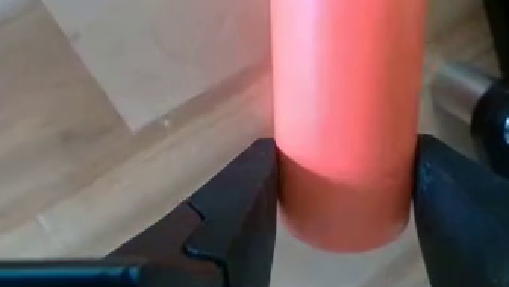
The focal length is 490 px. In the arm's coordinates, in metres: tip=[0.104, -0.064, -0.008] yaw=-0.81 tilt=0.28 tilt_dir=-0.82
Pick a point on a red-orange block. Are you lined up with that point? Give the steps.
Red-orange block: at (349, 87)
Spot straight below the gripper: (344, 157)
Error right in the picture: about -0.006 m
Error up in the picture: about 0.023 m
Picture right, in the arm's axes = (cos(yaw), sin(yaw)) = (cos(-0.81), sin(-0.81)) = (0.689, -0.724)
Picture up, in the arm's axes = (-sin(yaw), cos(yaw)) = (0.724, 0.689)
Move = error right * picture right + error up * picture up = -0.006 * (0.689, -0.724) + 0.023 * (0.724, 0.689) = (0.013, 0.020) m
Goal = tip + move = (0.104, -0.064) + (0.013, 0.020) = (0.117, -0.044) m
Length of the move = sqrt(0.013^2 + 0.020^2) = 0.024 m
Lined up (within 0.02 m)? 0.024 >= 0.02, so no
